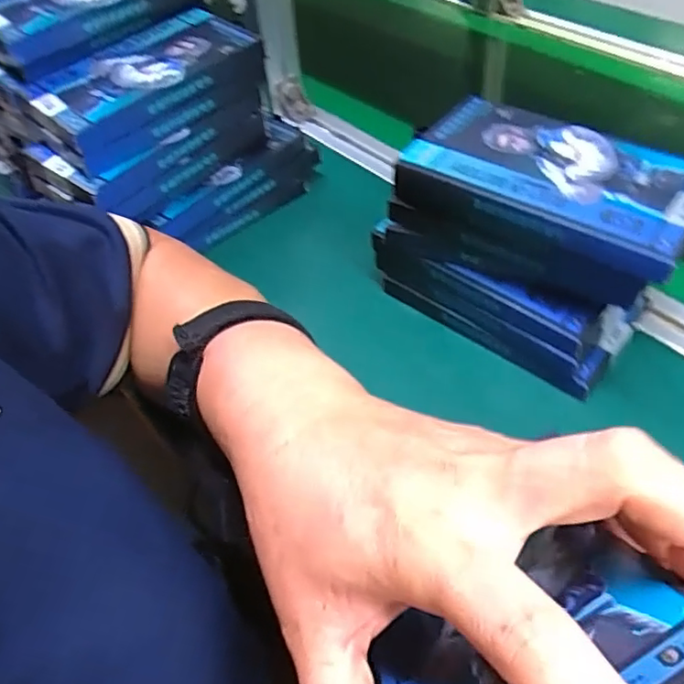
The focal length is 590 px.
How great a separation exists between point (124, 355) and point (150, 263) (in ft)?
0.17

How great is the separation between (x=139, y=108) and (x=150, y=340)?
191 millimetres

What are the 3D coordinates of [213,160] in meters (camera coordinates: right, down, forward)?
(-0.102, -0.145, 0.474)

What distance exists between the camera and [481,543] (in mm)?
153

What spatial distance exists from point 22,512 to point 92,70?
1.146 feet

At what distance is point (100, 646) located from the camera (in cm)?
23.1

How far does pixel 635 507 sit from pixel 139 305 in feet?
0.86

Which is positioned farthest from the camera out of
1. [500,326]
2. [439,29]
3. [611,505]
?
[439,29]

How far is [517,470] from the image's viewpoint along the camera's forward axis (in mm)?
160

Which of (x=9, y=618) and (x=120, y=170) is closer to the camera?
(x=9, y=618)

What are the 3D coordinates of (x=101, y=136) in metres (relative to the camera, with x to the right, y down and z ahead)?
(-0.165, -0.140, 0.407)

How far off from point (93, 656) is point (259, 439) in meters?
0.11

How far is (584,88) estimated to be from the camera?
683mm

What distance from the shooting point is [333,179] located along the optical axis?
0.57 metres

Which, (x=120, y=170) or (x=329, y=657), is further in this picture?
(x=120, y=170)

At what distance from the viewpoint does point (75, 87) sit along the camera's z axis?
1.422 feet

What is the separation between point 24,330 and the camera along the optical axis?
10.34 inches

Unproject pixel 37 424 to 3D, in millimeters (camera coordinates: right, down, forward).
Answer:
(-127, 34, 248)

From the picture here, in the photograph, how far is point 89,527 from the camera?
24.3 centimetres

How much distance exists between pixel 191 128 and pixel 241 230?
0.10m

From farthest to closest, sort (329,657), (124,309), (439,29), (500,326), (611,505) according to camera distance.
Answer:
(439,29)
(500,326)
(124,309)
(329,657)
(611,505)

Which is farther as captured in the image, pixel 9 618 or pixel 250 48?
pixel 250 48

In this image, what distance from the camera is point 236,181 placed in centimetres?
49.4
